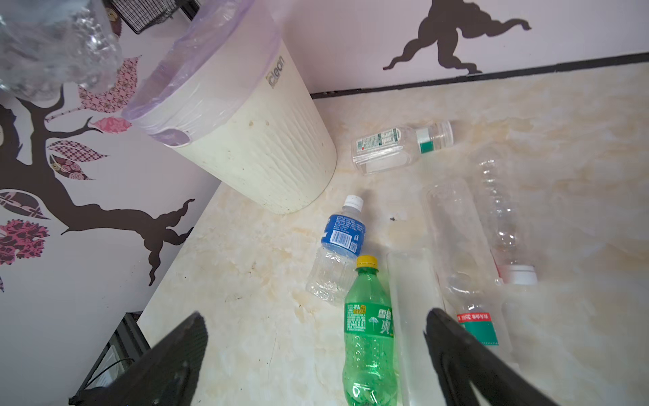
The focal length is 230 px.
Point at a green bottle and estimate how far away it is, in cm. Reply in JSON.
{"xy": [368, 371], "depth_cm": 25.1}
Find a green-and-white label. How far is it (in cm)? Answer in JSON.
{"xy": [368, 317], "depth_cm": 27.2}
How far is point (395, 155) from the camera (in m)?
0.39
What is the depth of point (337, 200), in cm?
45.4
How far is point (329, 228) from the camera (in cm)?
35.7
